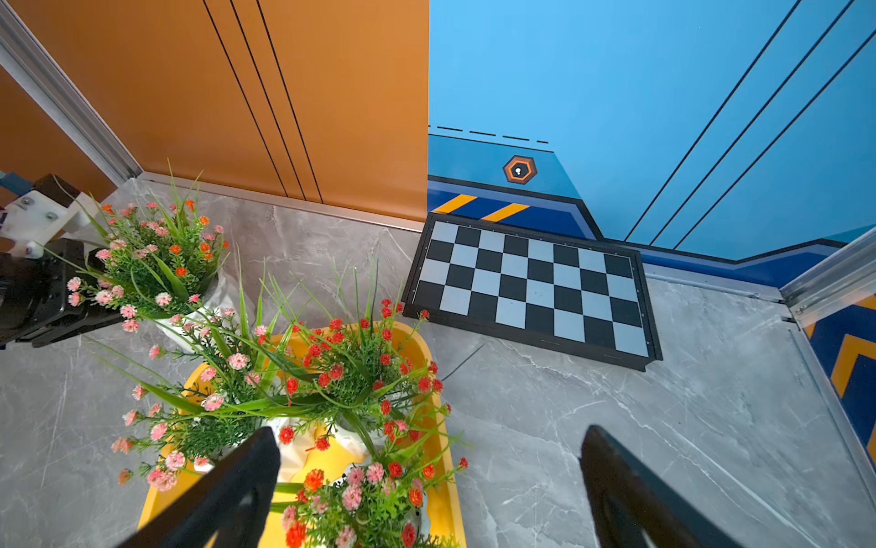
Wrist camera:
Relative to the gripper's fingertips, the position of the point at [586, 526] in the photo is lower.
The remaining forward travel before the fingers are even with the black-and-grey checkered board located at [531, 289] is 29.3cm.
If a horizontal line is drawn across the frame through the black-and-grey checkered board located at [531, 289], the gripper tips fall below it.
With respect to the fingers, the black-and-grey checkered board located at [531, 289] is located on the right.
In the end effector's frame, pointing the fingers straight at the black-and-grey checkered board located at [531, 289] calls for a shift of 13.4cm to the right and 11.9cm down.
